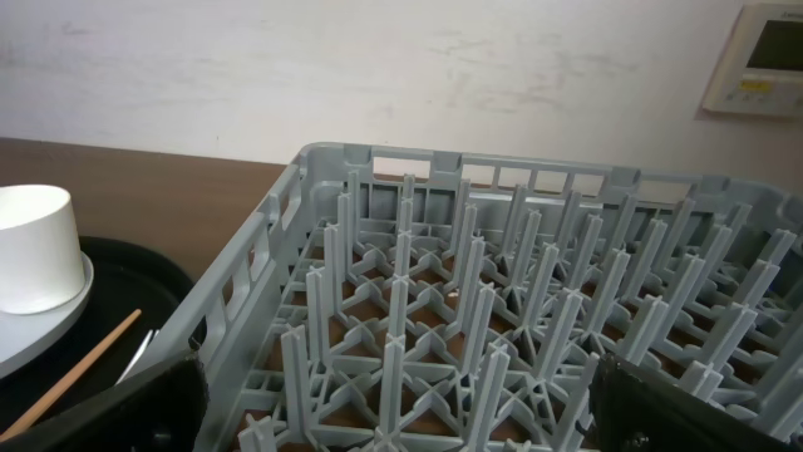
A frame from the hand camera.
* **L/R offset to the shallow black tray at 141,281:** Left: 9 in.
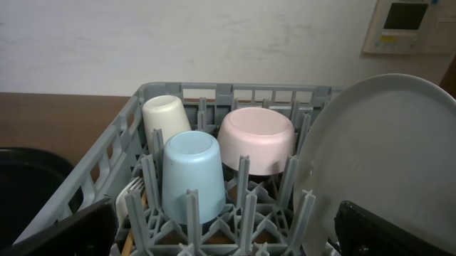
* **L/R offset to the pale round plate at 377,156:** Right: 5 in.
